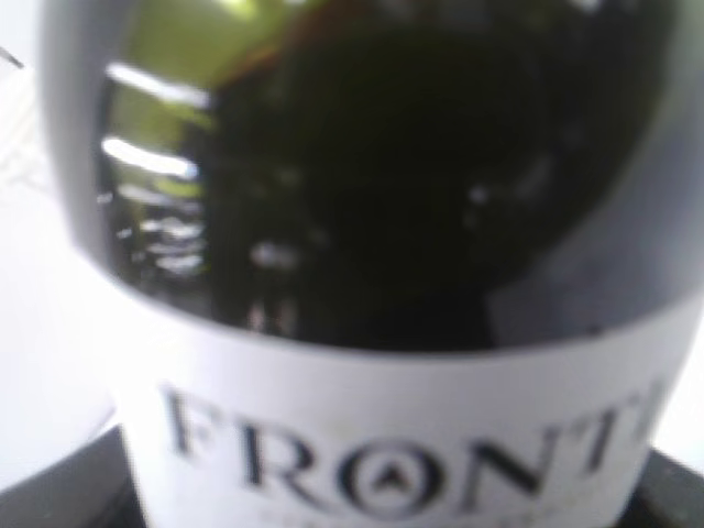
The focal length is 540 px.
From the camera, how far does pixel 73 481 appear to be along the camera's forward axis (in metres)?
0.070

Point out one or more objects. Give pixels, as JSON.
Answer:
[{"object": "bottle", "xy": [373, 220]}]

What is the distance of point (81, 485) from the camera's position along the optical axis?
0.226 feet

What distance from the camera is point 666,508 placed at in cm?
6.3

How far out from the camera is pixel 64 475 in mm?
72
